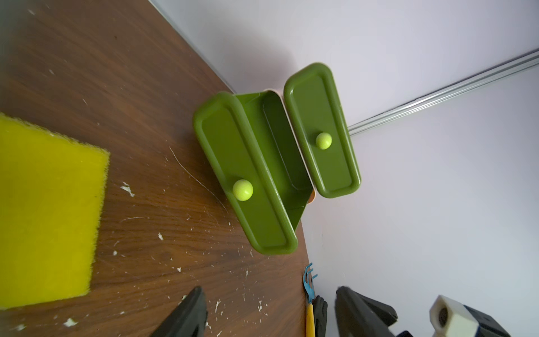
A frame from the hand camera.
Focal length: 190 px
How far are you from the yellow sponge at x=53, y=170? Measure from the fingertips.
182 mm.

